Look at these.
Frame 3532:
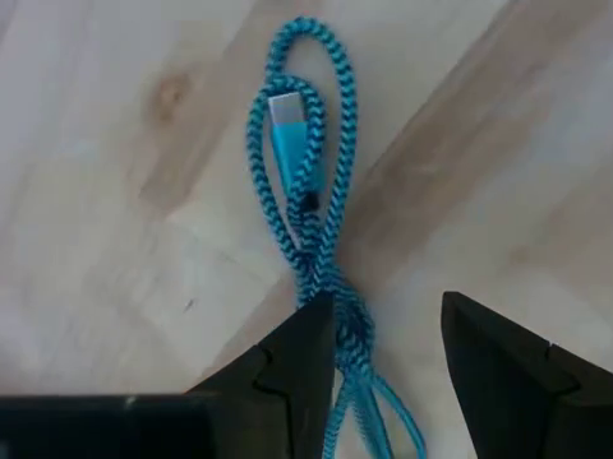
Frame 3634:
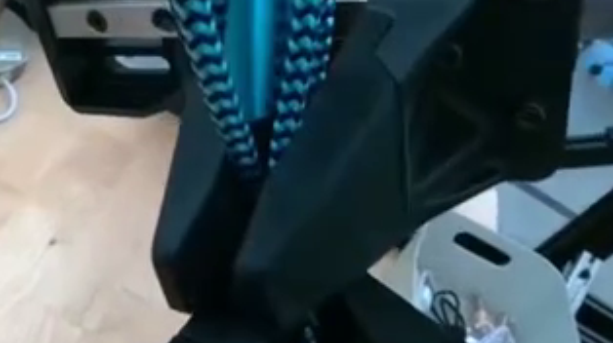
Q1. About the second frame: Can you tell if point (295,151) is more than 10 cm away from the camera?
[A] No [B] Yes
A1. A

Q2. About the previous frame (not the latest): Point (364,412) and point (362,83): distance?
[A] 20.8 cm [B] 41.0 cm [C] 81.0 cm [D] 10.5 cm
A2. D

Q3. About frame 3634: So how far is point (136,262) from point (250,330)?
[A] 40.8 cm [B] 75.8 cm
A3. A

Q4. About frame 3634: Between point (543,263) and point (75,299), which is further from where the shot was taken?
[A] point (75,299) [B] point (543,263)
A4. B

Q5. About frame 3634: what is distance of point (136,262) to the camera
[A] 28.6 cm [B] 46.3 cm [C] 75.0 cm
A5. B

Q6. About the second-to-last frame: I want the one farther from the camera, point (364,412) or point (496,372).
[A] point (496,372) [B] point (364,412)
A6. B

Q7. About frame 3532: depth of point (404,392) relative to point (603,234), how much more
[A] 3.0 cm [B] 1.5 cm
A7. A

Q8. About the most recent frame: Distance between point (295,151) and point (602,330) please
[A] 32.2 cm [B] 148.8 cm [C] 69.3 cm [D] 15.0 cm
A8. C

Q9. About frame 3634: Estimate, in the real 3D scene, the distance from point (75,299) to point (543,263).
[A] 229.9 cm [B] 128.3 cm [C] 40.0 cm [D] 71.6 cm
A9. C

